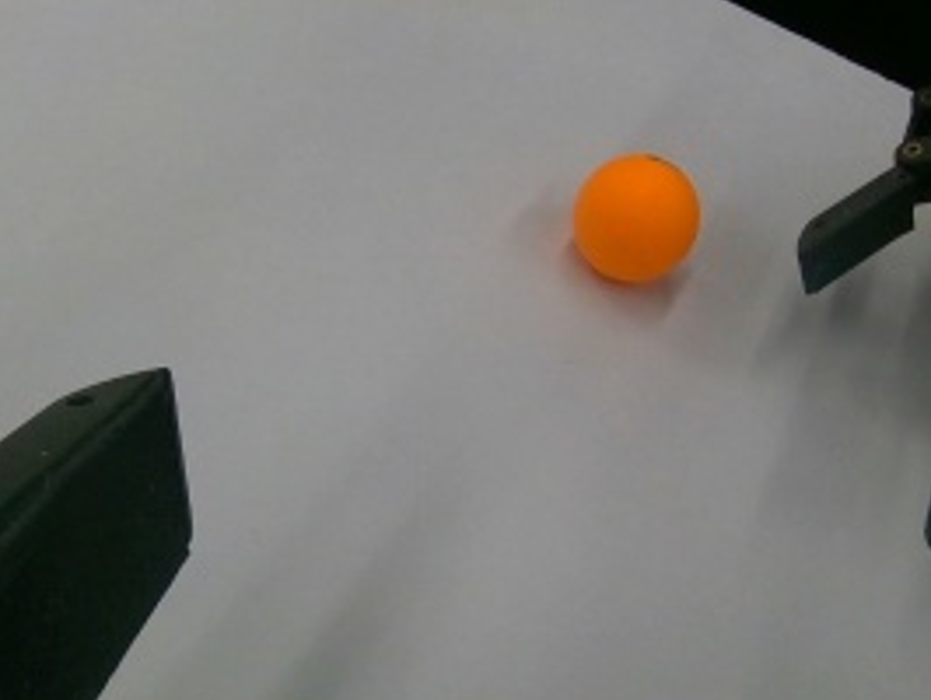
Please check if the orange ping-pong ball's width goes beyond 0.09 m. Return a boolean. False
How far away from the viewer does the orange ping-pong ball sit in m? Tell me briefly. It's roughly 0.23 m from the lens.
